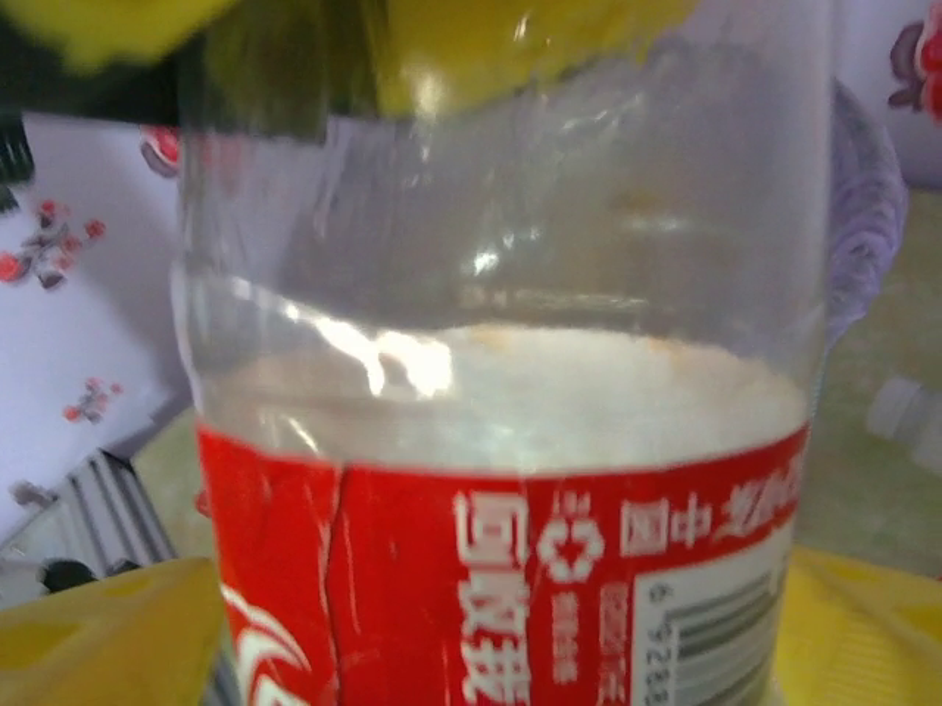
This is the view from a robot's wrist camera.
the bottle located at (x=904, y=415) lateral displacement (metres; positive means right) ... 0.30
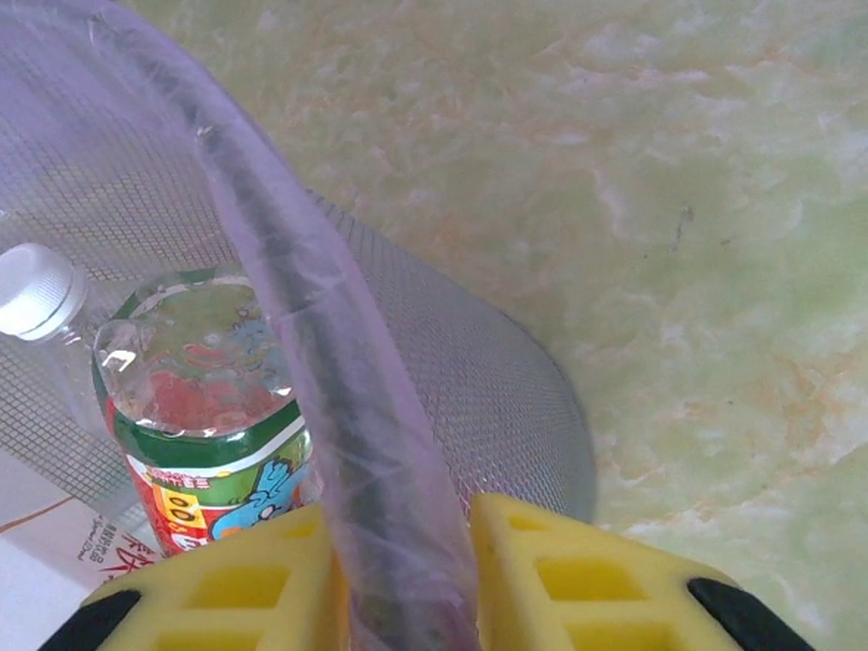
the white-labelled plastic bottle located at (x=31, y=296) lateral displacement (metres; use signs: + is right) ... -0.13
